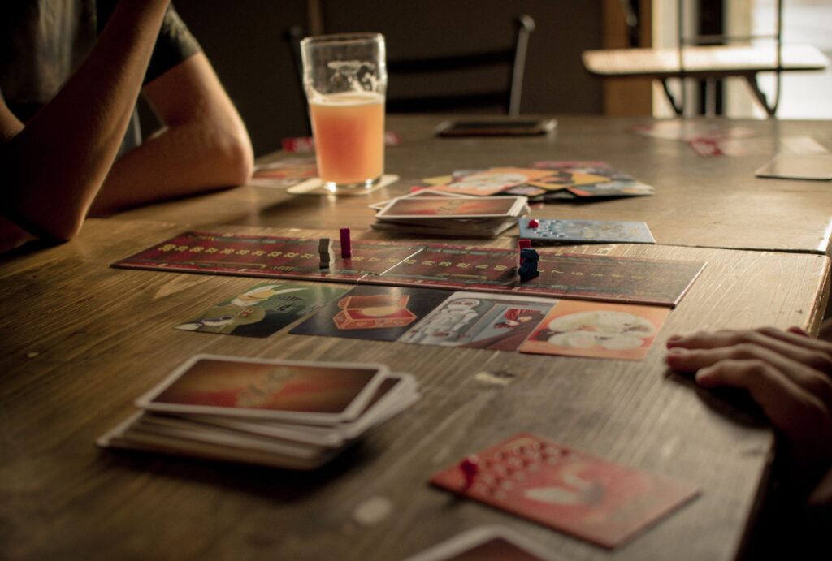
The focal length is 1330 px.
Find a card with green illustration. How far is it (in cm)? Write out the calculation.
Location: (263, 309)
Edges: (176, 327), (348, 287)
Apparent span = √((348 - 176)² + (327 - 287)²) = 177 px
True span ≈ 10.6 cm
Depth = focal length · true span / apparent span = 1330 · 10.6 / 177 = 79.6 cm
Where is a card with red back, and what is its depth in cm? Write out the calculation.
Location: (567, 488)
Edges: (438, 472), (692, 498)
Apparent span = √((692 - 438)² + (498 - 472)²) = 255 px
True span ≈ 11.4 cm
Depth = focal length · true span / apparent span = 1330 · 11.4 / 255 = 59.5 cm
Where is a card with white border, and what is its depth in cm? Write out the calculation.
Location: (268, 390)
Edges: (136, 402), (375, 390)
Apparent span = √((375 - 136)² + (402 - 390)²) = 239 px
True span ≈ 11.8 cm
Depth = focal length · true span / apparent span = 1330 · 11.8 / 239 = 65.7 cm
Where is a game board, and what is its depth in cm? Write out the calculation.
Location: (425, 265)
Edges: (113, 265), (691, 282)
Apparent span = √((691 - 113)² + (282 - 265)²) = 578 px
True span ≈ 37.5 cm
Depth = focal length · true span / apparent span = 1330 · 37.5 / 578 = 86.3 cm
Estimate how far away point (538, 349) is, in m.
0.717
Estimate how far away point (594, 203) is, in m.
1.016
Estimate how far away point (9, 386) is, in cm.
71.7
